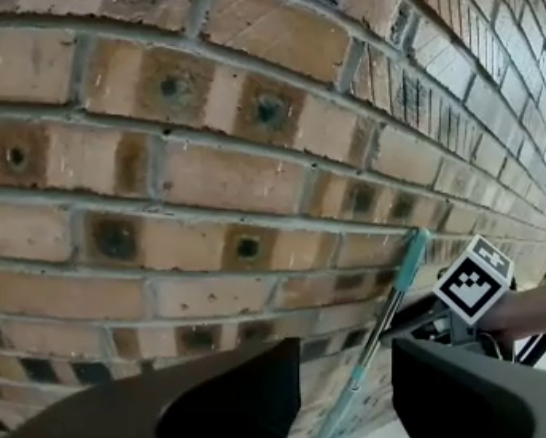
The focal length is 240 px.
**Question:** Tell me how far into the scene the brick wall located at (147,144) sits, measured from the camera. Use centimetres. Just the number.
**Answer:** 17.0

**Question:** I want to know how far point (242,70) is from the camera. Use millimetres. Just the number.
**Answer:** 164

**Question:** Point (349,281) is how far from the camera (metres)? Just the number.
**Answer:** 0.297

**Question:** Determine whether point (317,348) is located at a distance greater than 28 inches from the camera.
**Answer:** No.

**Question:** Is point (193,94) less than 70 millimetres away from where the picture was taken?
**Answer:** No.

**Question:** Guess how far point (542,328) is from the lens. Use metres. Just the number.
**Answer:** 0.142

